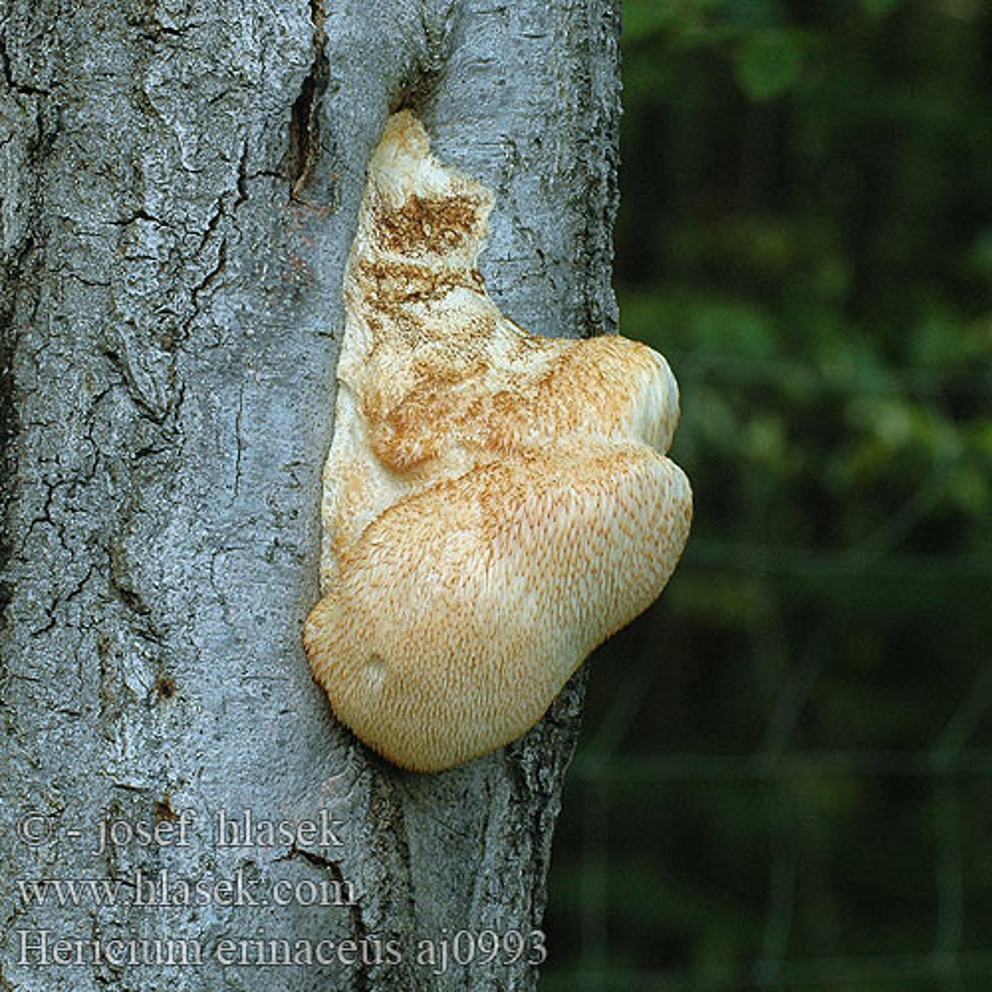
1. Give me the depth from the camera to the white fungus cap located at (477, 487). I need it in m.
~0.797 metres.
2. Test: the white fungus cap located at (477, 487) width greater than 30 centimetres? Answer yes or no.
No.
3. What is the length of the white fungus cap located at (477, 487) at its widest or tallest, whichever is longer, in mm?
~260 millimetres.
